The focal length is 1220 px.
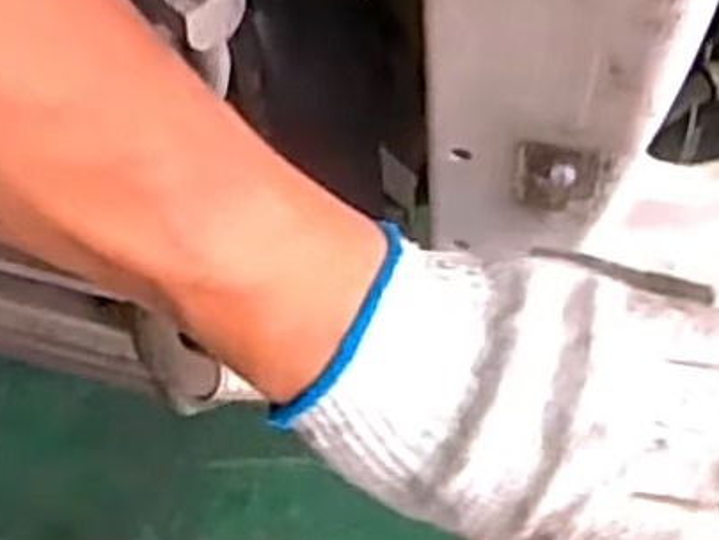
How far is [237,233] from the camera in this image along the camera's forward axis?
32.8 centimetres

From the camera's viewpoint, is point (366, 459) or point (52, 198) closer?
point (52, 198)

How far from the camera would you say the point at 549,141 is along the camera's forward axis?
434mm

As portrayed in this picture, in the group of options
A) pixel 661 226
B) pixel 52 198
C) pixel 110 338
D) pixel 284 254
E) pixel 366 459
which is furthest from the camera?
pixel 110 338

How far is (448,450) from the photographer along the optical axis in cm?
36.6

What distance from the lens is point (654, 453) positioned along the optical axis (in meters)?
0.373

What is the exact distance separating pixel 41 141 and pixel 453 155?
0.652 feet

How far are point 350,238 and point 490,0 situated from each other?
0.281ft

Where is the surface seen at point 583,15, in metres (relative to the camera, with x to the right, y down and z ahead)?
(0.068, -0.077, 0.361)

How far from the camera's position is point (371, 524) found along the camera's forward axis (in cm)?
123.4

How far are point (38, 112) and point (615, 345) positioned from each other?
0.183 metres

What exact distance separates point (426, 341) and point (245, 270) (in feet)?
0.220

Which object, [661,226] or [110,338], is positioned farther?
[110,338]

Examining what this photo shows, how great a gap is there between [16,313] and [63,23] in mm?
548

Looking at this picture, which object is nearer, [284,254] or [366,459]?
[284,254]

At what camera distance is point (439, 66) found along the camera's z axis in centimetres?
40.7

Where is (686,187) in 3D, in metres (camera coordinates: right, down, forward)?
(0.138, -0.035, 0.503)

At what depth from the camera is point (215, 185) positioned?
323 mm

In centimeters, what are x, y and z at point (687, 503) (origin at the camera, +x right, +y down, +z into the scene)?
(10.4, 7.4, 37.8)

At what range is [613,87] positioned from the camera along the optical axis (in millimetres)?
394

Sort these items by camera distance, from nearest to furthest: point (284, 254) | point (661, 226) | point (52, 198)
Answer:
point (52, 198)
point (284, 254)
point (661, 226)

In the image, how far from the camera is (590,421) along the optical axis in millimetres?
365

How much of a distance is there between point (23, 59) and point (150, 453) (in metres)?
1.066
